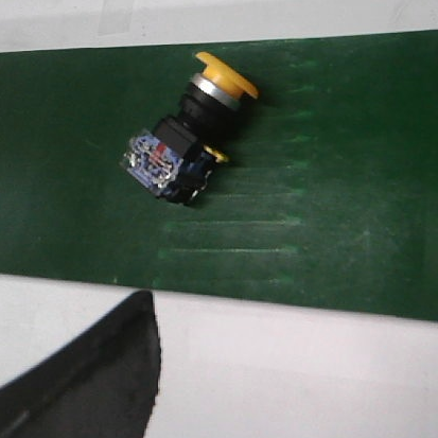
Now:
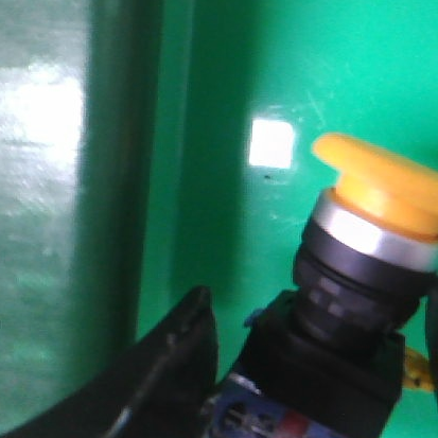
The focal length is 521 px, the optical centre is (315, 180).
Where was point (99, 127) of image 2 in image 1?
out of view
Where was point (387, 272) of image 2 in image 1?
moved
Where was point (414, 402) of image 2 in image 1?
on the gripper
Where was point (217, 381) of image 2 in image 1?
on the gripper
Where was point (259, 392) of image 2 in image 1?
on the gripper
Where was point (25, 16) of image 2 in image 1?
out of view
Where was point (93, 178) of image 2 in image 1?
out of view
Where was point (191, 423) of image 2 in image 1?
on the gripper
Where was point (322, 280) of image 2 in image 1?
moved
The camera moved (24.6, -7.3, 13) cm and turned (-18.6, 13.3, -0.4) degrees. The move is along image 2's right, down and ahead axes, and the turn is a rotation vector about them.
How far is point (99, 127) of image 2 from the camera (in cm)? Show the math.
In image 1: out of view, so can't triangulate
Depth ≈ 11.5 cm
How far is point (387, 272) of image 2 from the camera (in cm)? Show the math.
In image 1: it moved, so can't triangulate
Depth ≈ 9.9 cm
